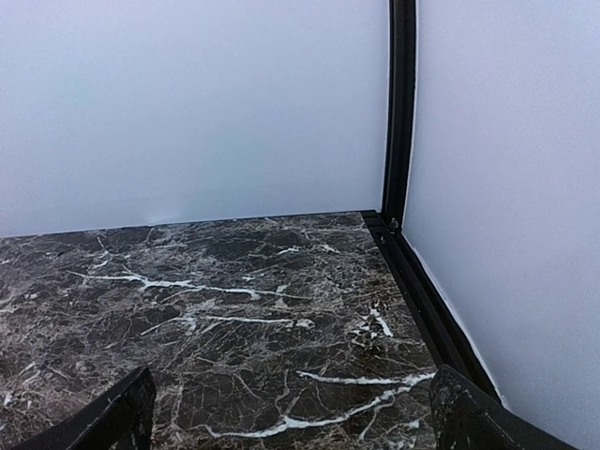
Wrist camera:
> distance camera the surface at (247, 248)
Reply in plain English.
I'd estimate 40.5 cm.
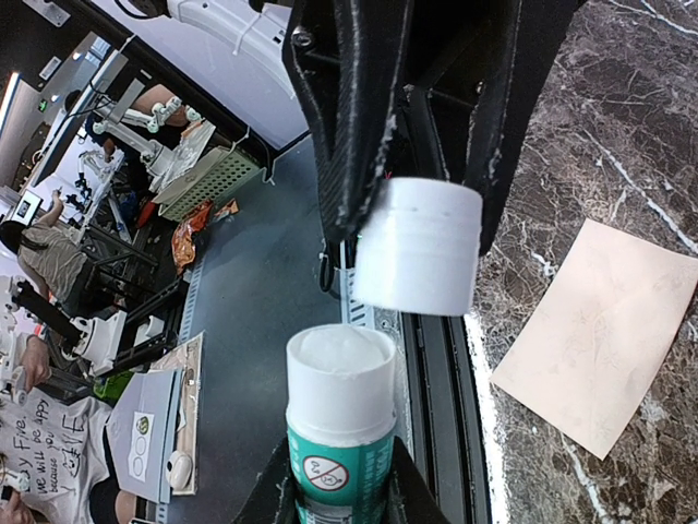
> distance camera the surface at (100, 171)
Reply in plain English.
I'd estimate 289.4 cm.
